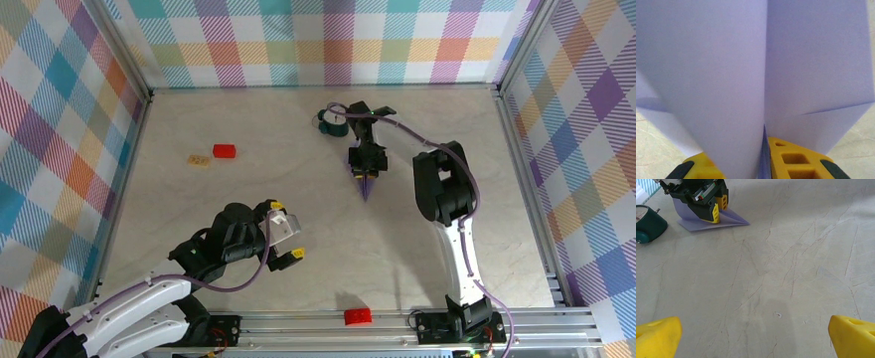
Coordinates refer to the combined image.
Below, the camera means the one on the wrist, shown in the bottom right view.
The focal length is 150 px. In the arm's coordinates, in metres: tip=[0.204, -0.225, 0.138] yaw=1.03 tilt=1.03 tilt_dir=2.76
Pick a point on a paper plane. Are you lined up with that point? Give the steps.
Paper plane: pixel (731, 219)
Where the gripper would land if lowered straight down: (777, 342)
Error right in the image: about -0.076 m
Error up in the image: about 0.243 m
Image right, in the arm's axes = (cos(yaw), sin(yaw)) = (cos(1.03), sin(1.03)) = (0.515, 0.857)
Image up, in the arm's axes = (-sin(yaw), cos(yaw)) = (-0.857, 0.515)
Move = error right * image right + error up * image up = -0.076 * (0.515, 0.857) + 0.243 * (-0.857, 0.515) = (-0.247, 0.060) m
New position = tip + move = (0.204, -0.225) + (-0.247, 0.060) = (-0.043, -0.165) m
Distance to move = sqrt((-0.247)^2 + 0.060^2) = 0.254 m
Lined up (within 0.02 m)? 0.254 >= 0.02, so no
